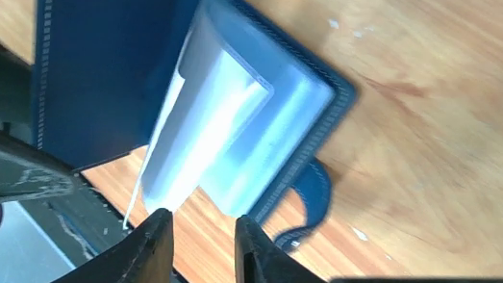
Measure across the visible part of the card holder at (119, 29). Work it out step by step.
Real span ≈ 12.2 cm
Opposite edges: (35, 54), (325, 139)
Span in pixels = √((325 - 35)² + (139 - 54)²) = 302 px
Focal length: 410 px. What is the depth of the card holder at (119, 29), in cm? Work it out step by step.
Depth = focal length × real span / span in pixels = 410 × 12.2 / 302 = 16.6 cm
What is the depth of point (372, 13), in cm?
15.2
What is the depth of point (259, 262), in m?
0.097
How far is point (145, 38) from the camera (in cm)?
17.4
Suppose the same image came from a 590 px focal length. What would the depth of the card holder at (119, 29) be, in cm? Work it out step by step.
Depth = focal length × real span / span in pixels = 590 × 12.2 / 302 = 23.8 cm
